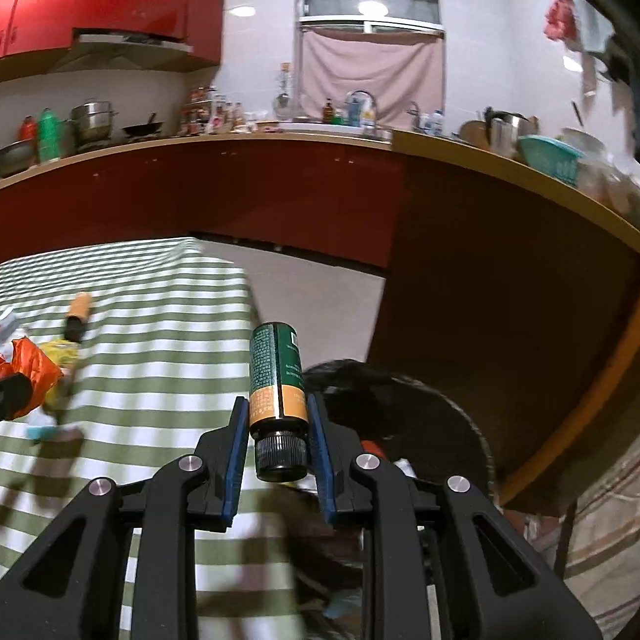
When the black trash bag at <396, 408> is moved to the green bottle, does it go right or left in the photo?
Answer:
Left.
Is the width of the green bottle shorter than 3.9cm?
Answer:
Yep.
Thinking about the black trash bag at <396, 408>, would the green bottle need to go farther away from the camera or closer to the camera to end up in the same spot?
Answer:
Farther.
